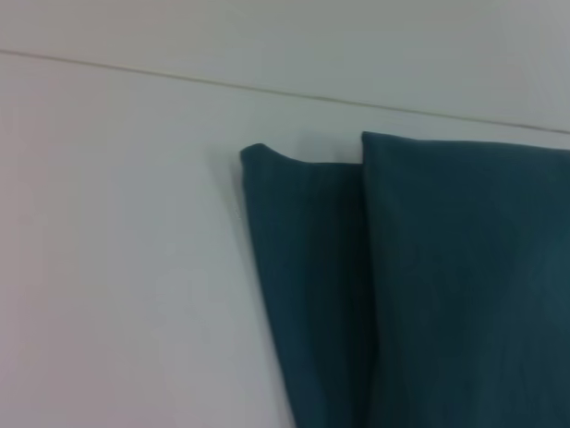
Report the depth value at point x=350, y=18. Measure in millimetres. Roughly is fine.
Maybe 380 mm.

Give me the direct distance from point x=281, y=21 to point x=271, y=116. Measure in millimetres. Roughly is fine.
87 mm or so.

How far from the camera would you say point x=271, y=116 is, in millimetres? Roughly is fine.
The camera is 296 mm from point x=271, y=116.

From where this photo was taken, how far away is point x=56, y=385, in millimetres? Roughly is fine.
It's about 186 mm away.

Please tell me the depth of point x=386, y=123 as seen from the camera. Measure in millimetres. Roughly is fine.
Looks like 325 mm.

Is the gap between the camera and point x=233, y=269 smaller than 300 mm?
yes

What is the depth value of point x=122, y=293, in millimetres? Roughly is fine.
Close to 212 mm.

